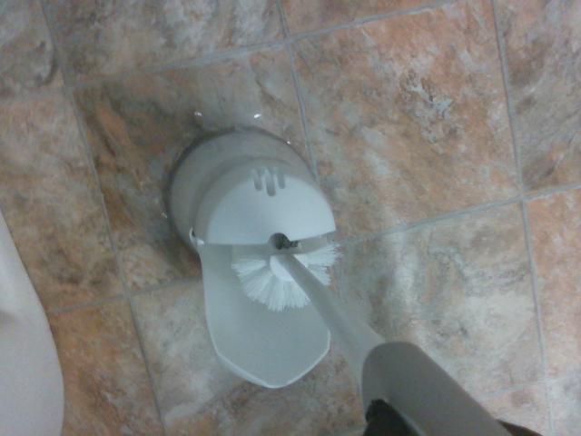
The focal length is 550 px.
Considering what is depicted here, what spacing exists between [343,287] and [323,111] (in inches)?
6.82

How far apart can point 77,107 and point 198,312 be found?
8.58 inches

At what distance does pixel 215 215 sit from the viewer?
34.1cm

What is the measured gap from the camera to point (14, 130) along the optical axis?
0.486 m

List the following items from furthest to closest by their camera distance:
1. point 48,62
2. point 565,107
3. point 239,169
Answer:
point 565,107
point 48,62
point 239,169

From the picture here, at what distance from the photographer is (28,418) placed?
18.56 inches

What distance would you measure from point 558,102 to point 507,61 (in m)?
0.066

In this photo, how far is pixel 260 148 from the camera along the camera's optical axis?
458mm

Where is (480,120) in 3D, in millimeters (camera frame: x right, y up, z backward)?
(182, 89, -534)

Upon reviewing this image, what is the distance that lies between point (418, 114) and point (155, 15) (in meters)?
0.255

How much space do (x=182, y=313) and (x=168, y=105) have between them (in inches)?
7.74

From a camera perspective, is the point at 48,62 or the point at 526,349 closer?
the point at 48,62

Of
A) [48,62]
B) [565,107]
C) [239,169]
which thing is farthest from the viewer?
[565,107]

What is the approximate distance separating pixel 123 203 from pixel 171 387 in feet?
0.612

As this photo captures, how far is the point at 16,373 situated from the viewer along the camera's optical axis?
466 millimetres

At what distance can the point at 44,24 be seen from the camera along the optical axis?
47.5 cm

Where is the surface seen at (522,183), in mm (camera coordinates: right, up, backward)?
(228, 29, -549)

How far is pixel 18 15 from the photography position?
0.471 m

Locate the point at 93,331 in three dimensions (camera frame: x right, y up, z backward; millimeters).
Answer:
(-187, -113, -523)

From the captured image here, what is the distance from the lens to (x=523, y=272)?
0.564m

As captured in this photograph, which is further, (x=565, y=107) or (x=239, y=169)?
(x=565, y=107)

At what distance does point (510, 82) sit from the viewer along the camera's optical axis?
53.1 cm
